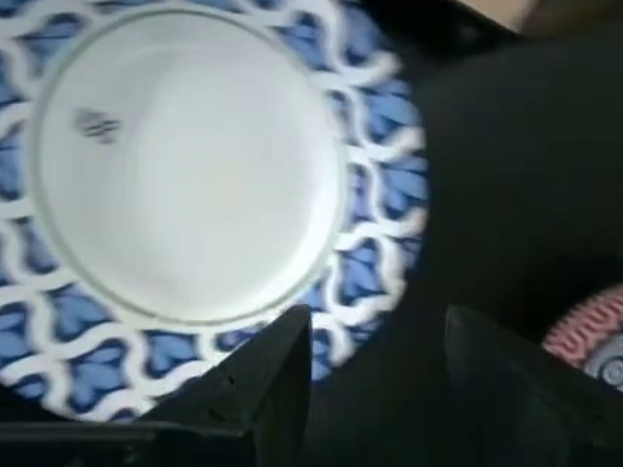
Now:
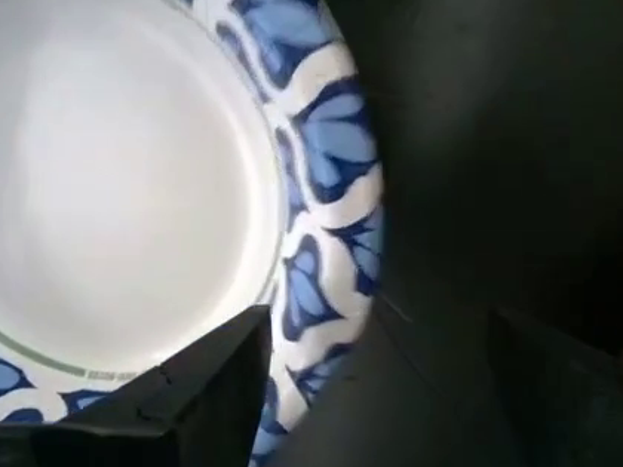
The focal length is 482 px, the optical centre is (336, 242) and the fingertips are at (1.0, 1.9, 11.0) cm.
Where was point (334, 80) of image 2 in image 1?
[416, 149]
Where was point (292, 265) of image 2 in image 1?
[349, 255]
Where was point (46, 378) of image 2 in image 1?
[128, 316]
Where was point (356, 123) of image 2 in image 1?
[423, 176]
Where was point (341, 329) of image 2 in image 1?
[385, 301]
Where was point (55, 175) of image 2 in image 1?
[164, 162]
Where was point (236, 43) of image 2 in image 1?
[343, 105]
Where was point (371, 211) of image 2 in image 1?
[422, 230]
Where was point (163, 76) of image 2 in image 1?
[268, 107]
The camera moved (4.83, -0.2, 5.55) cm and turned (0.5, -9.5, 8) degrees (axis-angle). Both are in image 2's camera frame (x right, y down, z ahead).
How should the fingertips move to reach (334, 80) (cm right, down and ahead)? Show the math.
Same point in image 1: (416, 149)
Lens distortion: small
Corrected for the turn = (416, 149) rotated by (-0.5, 9.5, -8) degrees = (486, 133)
Shift in x = 486 - 334 = 152 px
Pixels from centre = 486 - 336 = 150 px
Depth = (focal length · move right - pixels from centre · move ahead) / shift = (482 · 4.83 - 150 · 5.55) / 152 = (2328.06 - 832.5) / 152 = 1495.56 / 152 = 9.8 cm
Right of the camera = (x - centre x) · depth / focal length = (334 - 336) · 9.8 / 482 = 0.0 cm
Down from the camera = (y - centre y) · depth / focal length = (80 - 242) · 9.8 / 482 = -3.3 cm
Offset = (right, down, depth) - fingertips = (0.0, -3.3, 9.8) - (1.0, 1.9, 11.0) = (-1.0, -5.2, -1.2) cm
Between the fingers? no
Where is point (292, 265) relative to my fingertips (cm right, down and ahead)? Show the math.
Same point in image 1: (349, 255)
Lens distortion: small
Corrected for the turn = (349, 255) rotated by (-0.5, 9.5, -8) degrees = (432, 252)
Shift in x = 432 - 292 = 140 px
Pixels from centre = 432 - 336 = 96 px
Depth = (focal length · move right - pixels from centre · move ahead) / shift = (482 · 4.83 - 96 · 5.55) / 140 = (2328.06 - 532.8) / 140 = 1795.26 / 140 = 12.8 cm
Right of the camera = (x - centre x) · depth / focal length = (292 - 336) · 12.8 / 482 = -1.2 cm
Down from the camera = (y - centre y) · depth / focal length = (265 - 242) · 12.8 / 482 = 0.6 cm
Offset = (right, down, depth) - fingertips = (-1.2, 0.6, 12.8) - (1.0, 1.9, 11.0) = (-2.2, -1.3, 1.8) cm
Between the fingers? no
